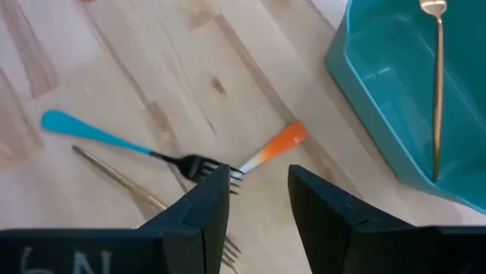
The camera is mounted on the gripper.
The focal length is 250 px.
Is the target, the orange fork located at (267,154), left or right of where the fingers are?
Right.
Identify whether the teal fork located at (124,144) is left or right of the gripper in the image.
Left.
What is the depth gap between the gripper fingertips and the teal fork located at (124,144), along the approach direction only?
12.4 centimetres.
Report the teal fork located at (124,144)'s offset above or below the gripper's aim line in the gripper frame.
3.6 centimetres down.
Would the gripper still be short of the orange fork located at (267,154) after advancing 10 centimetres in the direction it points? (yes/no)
Yes.
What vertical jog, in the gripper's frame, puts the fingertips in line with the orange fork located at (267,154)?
4.9 centimetres down.
